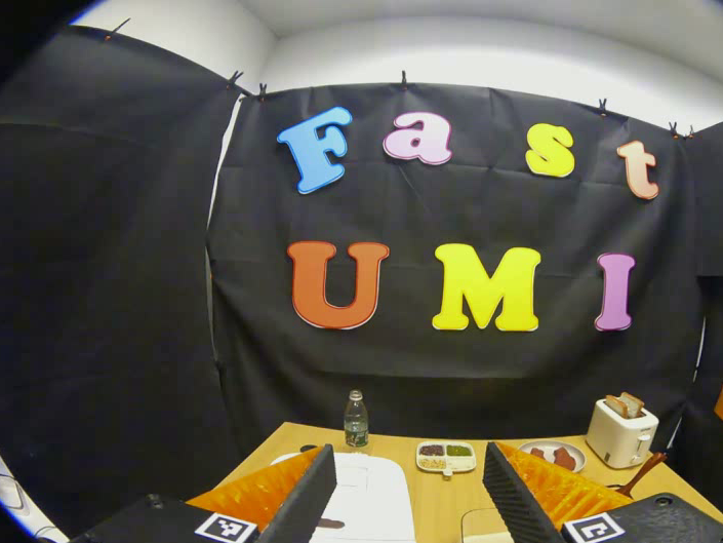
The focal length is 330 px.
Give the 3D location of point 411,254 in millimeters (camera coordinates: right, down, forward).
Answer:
(151, -61, 986)

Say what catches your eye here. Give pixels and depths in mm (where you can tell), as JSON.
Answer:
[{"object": "small sectioned dish", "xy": [446, 457], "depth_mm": 669}, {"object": "toaster", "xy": [620, 430], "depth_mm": 487}, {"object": "bottle", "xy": [356, 420], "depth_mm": 682}, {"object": "plate", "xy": [553, 455]}, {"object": "white rice cooker", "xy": [361, 535]}, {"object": "wooden spoon", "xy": [646, 466], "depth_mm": 294}]

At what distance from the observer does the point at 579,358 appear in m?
0.84

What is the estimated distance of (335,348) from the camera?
98.1cm

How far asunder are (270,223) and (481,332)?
30.91 inches

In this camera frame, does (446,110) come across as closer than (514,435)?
No

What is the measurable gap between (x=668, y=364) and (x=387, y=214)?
1170 mm

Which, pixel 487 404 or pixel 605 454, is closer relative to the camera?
pixel 605 454

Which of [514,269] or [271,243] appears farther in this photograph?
[271,243]

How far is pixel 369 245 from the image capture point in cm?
100.7

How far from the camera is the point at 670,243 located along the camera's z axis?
29.93 inches

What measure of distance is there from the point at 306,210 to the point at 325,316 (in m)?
0.39

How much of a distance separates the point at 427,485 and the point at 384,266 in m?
0.70

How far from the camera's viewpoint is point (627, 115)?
0.83 m

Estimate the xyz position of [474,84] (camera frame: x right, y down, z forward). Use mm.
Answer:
(368, -813, 991)

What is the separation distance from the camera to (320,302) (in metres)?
1.01

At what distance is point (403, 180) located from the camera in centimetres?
100.5

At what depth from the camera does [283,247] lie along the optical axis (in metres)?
1.04
